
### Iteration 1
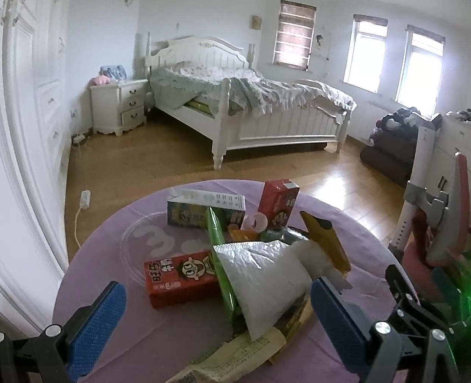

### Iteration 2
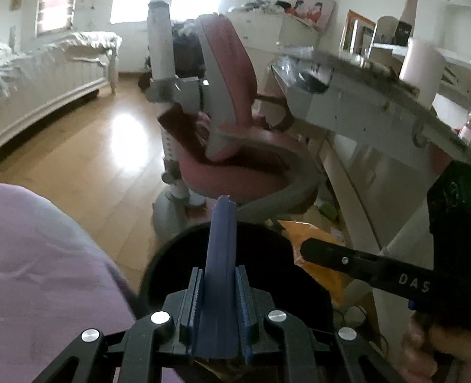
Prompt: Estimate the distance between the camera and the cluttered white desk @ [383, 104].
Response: about 0.290 metres

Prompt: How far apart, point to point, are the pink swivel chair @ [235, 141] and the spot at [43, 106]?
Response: about 1.809 metres

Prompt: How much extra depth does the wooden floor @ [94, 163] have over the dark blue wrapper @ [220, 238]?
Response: about 1.044 metres

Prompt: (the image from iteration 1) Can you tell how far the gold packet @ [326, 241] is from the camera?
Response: about 0.260 metres

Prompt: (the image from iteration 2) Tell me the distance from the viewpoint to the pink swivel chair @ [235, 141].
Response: about 0.455 metres

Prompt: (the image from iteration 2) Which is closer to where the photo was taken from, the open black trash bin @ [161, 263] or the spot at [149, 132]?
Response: the open black trash bin @ [161, 263]

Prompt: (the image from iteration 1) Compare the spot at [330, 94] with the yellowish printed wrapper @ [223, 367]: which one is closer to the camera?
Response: the yellowish printed wrapper @ [223, 367]

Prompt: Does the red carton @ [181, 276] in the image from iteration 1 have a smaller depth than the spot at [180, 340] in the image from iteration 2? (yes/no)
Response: no

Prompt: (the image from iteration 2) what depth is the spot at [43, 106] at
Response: about 1.254 metres

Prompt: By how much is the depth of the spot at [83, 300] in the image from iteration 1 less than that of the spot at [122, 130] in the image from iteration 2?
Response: 1.349 metres

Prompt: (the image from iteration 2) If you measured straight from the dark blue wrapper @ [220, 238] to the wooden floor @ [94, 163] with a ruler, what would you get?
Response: about 1.347 metres

